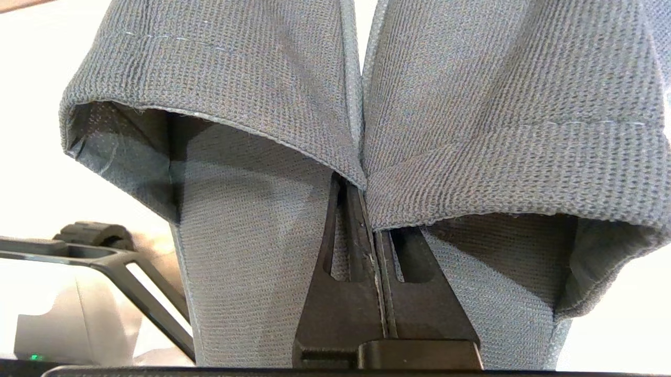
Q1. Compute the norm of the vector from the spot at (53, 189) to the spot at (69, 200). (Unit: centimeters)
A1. 3.1 centimeters

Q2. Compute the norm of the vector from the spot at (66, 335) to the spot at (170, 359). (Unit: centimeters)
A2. 9.7 centimeters

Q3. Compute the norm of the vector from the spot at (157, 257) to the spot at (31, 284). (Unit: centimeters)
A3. 25.1 centimeters

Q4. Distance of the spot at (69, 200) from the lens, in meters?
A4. 0.549 meters

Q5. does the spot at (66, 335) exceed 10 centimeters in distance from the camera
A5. yep

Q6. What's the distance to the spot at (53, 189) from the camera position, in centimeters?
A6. 54.7 centimeters

